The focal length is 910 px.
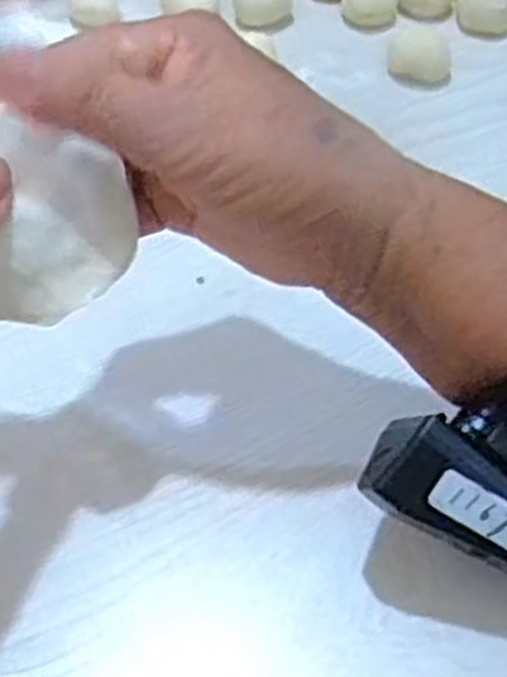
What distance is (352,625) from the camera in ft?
1.035

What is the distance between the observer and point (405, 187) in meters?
0.269

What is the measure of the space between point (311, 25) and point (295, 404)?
0.811 feet

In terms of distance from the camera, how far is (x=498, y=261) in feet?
0.882

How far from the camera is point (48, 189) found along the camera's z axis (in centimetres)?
27.2

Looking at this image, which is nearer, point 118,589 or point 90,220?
point 90,220

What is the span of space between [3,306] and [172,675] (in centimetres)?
13.7

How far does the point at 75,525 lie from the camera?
1.111ft

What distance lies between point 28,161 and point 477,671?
0.716ft

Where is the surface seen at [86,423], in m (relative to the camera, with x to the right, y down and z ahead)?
(-0.066, 0.033, 0.362)

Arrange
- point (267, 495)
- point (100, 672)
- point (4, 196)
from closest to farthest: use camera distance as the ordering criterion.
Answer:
point (4, 196)
point (100, 672)
point (267, 495)

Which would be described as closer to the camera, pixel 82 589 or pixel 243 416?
pixel 82 589

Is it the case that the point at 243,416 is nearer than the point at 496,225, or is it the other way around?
the point at 496,225

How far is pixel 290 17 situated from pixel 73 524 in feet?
1.024

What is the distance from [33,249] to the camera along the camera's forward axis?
0.892 feet

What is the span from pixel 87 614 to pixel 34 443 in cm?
7.1

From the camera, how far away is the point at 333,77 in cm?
48.1

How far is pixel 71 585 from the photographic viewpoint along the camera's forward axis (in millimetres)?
326

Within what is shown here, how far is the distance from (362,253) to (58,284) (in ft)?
0.302

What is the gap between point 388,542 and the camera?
0.330m

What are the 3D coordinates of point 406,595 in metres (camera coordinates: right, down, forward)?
(0.054, 0.091, 0.322)

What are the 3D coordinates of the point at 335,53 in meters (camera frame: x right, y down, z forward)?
(0.045, -0.154, 0.494)

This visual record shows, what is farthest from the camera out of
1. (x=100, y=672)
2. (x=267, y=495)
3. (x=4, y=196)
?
(x=267, y=495)
